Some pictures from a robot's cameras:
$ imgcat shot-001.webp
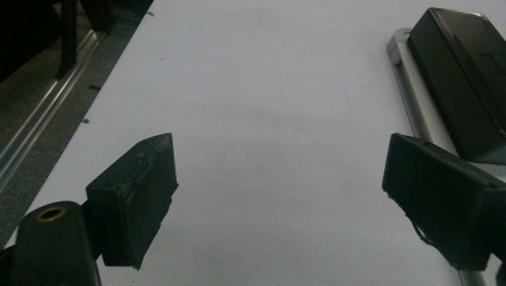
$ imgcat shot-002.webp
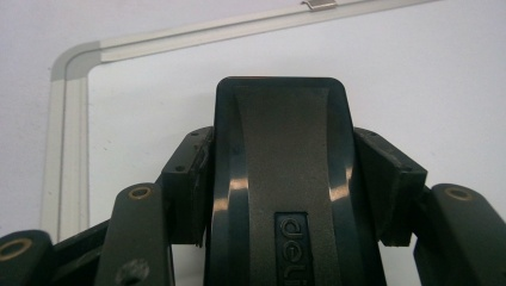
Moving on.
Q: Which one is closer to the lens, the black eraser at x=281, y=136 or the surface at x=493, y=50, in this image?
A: That's the black eraser at x=281, y=136.
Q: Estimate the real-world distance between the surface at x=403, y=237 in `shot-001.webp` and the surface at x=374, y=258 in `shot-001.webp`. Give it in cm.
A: I get 2.3 cm.
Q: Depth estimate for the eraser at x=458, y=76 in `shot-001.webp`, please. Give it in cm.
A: 17.0 cm from the camera.
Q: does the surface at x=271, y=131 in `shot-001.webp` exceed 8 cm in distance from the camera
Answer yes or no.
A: yes
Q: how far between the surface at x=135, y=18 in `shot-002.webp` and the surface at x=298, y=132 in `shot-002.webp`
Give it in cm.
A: roughly 15.8 cm
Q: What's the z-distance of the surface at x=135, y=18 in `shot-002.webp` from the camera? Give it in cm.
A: Roughly 17.7 cm from the viewpoint.
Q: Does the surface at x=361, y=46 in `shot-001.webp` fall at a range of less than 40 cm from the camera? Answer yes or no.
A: yes
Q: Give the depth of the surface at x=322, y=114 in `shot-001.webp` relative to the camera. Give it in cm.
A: Close to 18.4 cm.
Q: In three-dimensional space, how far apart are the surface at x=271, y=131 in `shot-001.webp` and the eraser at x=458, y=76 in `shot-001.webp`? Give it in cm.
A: approx 12.9 cm
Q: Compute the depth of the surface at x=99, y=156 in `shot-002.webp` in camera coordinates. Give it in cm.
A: The camera is 11.9 cm from the surface at x=99, y=156 in `shot-002.webp`.
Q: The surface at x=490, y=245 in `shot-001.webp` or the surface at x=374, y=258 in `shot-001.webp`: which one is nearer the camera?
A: Pretty sure it's the surface at x=490, y=245 in `shot-001.webp`.
